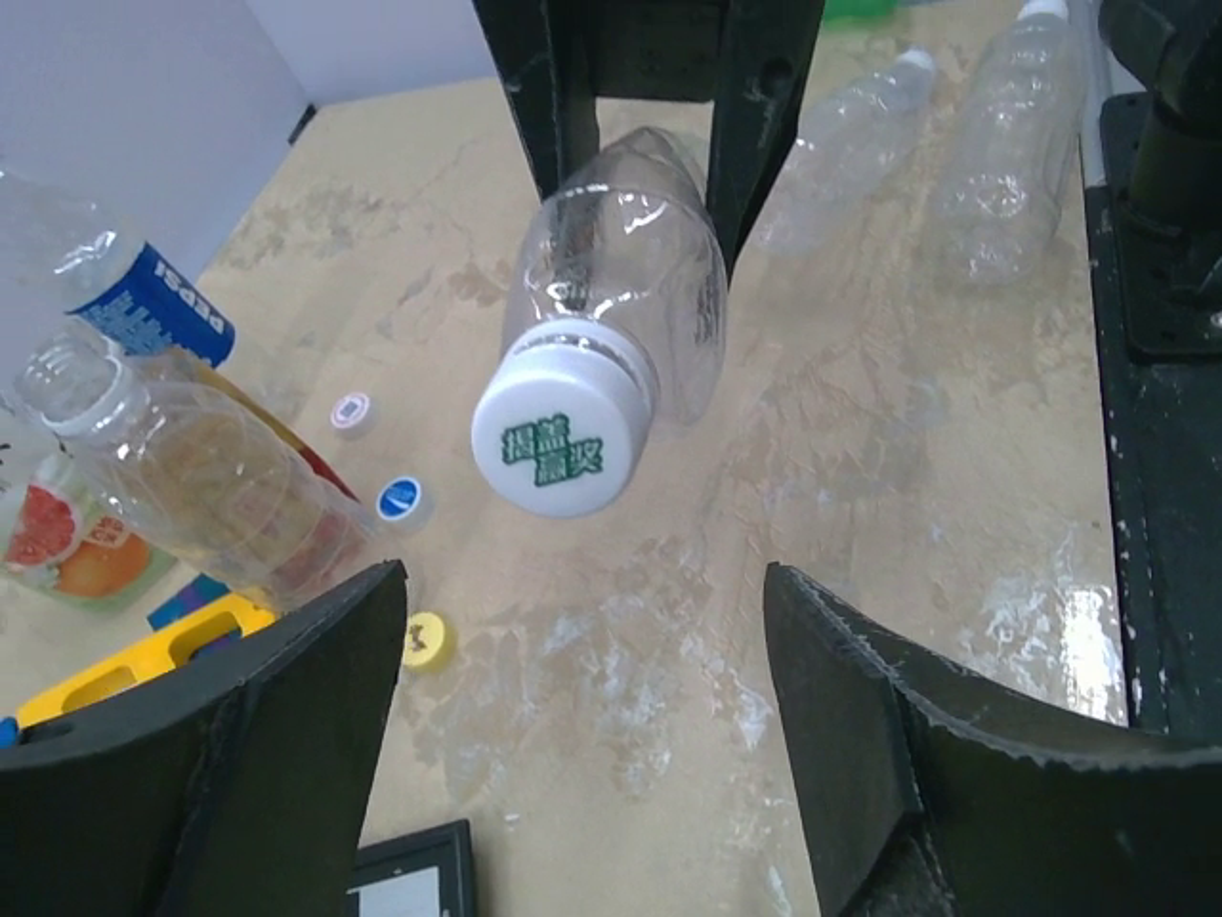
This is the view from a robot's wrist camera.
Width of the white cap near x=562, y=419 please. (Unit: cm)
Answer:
Maybe 2.7 cm.
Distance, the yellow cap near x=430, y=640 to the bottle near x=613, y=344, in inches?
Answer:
I'd say 11.1 in.
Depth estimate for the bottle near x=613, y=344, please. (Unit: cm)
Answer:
It's roughly 13.4 cm from the lens.
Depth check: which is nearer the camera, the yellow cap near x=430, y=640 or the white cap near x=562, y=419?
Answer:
The closer one is the white cap.
